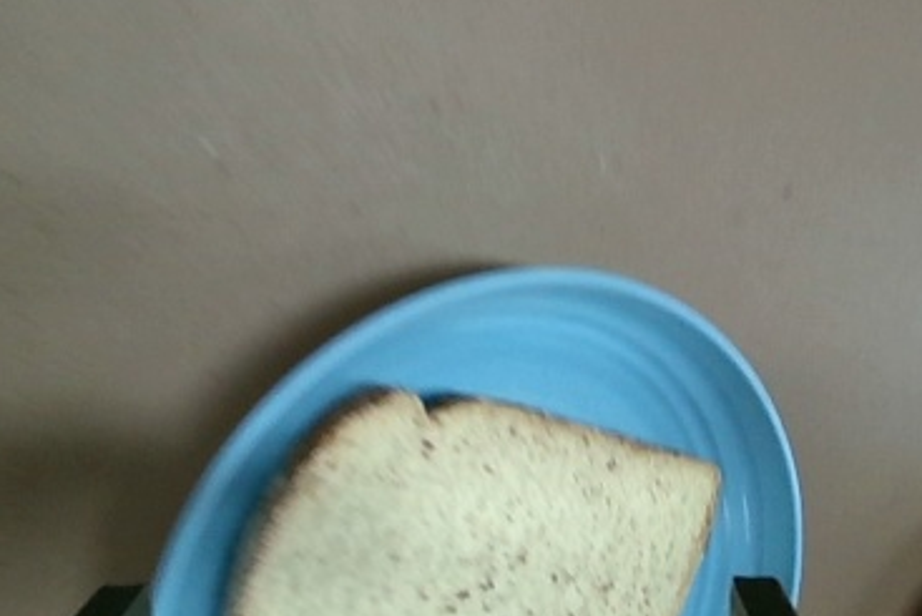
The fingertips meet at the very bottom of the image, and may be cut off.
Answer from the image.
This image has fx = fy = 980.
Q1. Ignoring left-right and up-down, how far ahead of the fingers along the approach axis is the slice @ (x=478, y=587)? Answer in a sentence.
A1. The remaining forward travel before the fingers are even with the slice @ (x=478, y=587) is 105 mm.

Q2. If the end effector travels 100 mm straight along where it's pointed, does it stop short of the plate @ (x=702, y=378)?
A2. yes

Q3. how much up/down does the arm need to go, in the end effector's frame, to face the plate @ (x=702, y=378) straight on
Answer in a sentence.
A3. To bring the jaws onto the plate @ (x=702, y=378) vertically in the wrist view, the gripper should travel 6 mm up.

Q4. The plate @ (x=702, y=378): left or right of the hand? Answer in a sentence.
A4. In this image, the plate @ (x=702, y=378) sits on the gripper's right.

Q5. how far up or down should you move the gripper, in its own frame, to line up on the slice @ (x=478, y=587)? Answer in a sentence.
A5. The TCP, moving up or down in the tool frame to center on the slice @ (x=478, y=587), needs to go 46 mm down.

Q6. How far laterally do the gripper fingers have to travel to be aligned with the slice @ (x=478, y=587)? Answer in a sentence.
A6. The left/right displacement of the slice @ (x=478, y=587) relative to the tool tip is 2 mm right.

